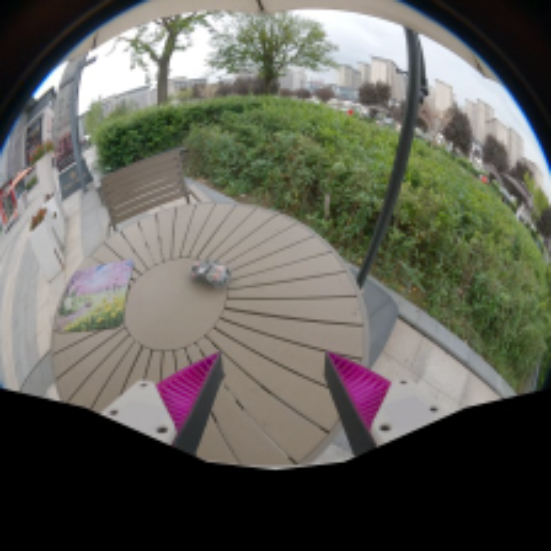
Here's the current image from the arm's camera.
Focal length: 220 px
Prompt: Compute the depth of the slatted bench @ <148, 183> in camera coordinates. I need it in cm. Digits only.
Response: 96

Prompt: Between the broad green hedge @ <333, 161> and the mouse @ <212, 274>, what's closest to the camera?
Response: mouse

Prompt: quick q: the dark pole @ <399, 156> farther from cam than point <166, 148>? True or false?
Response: false

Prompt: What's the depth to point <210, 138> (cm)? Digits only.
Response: 220

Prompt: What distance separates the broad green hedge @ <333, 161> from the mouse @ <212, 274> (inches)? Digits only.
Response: 68

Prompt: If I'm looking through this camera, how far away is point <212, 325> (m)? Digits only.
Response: 0.39

